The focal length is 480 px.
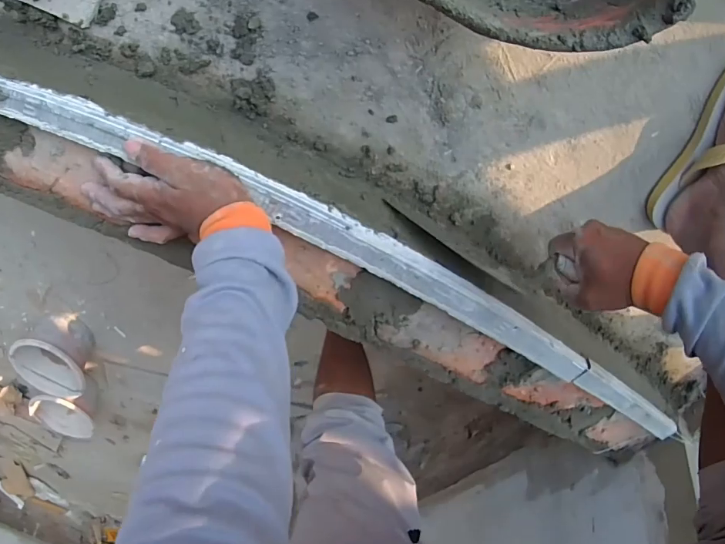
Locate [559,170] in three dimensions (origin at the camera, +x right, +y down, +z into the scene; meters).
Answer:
(0.223, -0.114, 0.488)

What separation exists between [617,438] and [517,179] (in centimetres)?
52.4

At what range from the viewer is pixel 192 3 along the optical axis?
1.182 ft

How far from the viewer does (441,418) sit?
137.3cm

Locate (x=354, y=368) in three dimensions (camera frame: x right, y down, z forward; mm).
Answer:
(-12, 175, 861)

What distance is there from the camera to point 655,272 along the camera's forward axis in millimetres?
353

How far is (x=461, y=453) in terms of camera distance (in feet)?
4.09

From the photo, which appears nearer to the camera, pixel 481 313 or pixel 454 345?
pixel 481 313

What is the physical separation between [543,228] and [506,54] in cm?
21.2

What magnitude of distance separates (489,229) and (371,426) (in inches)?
13.66

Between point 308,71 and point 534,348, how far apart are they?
0.38 meters

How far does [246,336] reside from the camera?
301mm

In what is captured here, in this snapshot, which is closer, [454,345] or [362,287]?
[362,287]

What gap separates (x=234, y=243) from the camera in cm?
33.7

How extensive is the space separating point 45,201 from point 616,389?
0.75 m

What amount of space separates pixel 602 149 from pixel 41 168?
1.917ft

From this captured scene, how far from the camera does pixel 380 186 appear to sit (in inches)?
19.59

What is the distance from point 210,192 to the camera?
0.35 meters

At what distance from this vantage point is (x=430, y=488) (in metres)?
1.24

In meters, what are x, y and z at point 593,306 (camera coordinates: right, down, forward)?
(0.215, 0.024, 0.398)
